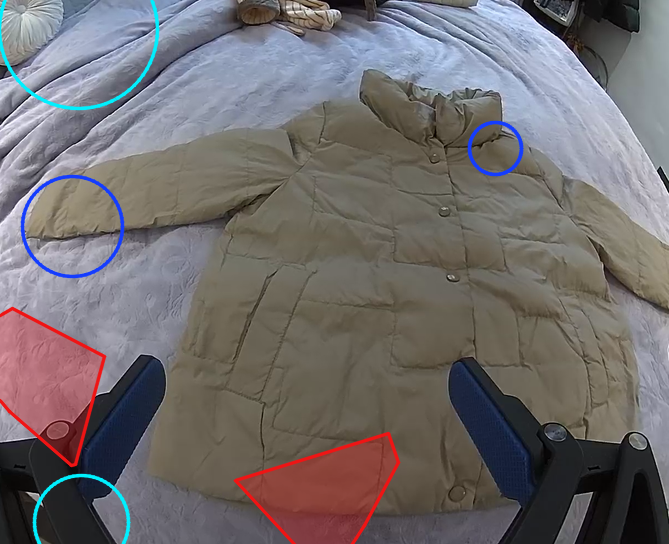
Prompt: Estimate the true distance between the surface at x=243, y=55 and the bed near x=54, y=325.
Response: 25.9 in.

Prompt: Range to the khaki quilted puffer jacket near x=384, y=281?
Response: 14.5 in.

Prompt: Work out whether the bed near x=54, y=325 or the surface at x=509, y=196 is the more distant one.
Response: The surface at x=509, y=196.

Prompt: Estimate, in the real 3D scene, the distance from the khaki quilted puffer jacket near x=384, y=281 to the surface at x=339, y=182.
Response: 6.1 in.

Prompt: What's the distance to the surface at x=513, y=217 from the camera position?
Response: 17.3 in.

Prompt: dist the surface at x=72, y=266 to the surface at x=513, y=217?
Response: 24.7 in.

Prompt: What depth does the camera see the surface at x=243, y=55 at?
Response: 25.0 in.

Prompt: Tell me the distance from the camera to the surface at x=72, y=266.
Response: 14.7 in.

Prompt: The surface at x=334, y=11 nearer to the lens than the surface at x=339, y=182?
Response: No.

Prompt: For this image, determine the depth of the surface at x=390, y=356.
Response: 12.7 in.

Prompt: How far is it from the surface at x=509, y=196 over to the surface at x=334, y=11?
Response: 24.6 in.

